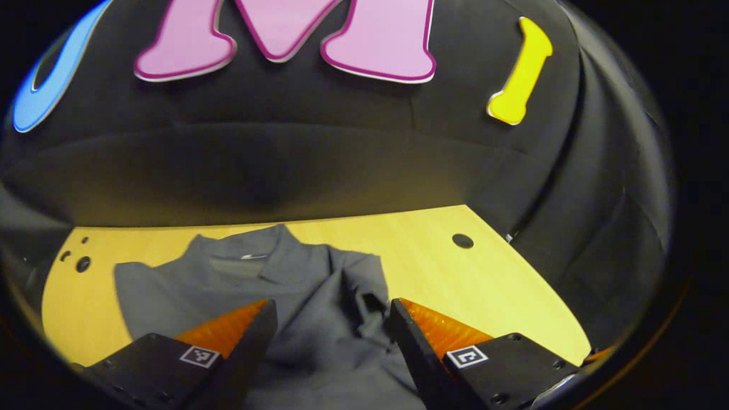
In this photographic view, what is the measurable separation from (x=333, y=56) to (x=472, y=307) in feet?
1.541

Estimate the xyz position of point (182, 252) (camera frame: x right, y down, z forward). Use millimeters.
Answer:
(-335, 103, 317)

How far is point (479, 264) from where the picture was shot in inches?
16.86

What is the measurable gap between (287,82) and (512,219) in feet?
2.852

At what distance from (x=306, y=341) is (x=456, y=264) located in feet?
1.058

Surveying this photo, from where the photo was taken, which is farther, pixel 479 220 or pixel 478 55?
pixel 479 220

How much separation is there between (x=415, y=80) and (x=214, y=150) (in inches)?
11.87

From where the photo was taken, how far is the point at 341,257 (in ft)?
1.229

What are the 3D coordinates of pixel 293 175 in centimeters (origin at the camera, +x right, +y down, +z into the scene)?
(-10.6, -5.1, 33.1)

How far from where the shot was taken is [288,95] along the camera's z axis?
0.781 feet

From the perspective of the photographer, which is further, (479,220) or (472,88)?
(479,220)

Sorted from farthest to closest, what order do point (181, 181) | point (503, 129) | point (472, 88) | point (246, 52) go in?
point (503, 129) > point (472, 88) > point (181, 181) > point (246, 52)

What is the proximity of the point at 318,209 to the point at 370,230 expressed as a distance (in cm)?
12.9

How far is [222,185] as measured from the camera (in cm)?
29.7

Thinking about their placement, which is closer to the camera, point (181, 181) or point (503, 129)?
point (181, 181)

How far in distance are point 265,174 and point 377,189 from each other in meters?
0.201

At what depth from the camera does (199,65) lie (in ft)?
0.525

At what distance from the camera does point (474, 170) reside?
47.5cm

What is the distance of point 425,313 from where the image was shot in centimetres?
12.0

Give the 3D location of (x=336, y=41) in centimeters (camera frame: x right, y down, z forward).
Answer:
(-2.4, -22.2, 20.6)

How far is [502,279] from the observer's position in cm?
38.7

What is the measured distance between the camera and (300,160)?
313 millimetres

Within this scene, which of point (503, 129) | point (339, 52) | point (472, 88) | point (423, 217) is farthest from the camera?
point (423, 217)
